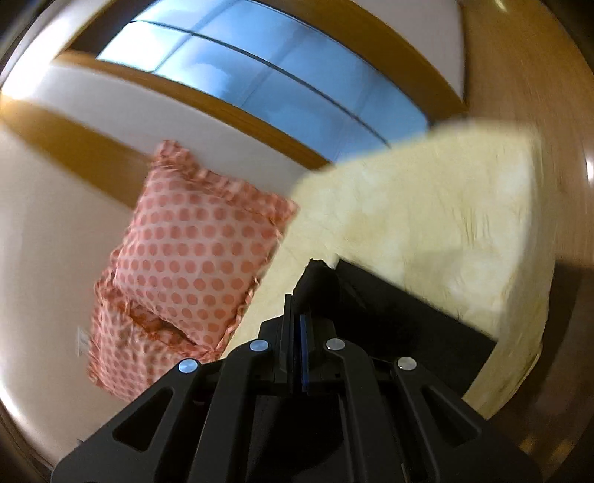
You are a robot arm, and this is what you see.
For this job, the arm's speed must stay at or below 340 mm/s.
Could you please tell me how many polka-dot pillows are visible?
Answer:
Two pillows
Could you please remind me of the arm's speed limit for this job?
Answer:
340 mm/s
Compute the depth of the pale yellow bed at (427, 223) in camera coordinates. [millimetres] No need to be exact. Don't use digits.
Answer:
One hundred forty-six millimetres.
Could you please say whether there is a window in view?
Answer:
Yes, there is a window with panes behind the bed.
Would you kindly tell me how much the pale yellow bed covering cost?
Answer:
Sorry, the photo can't tell
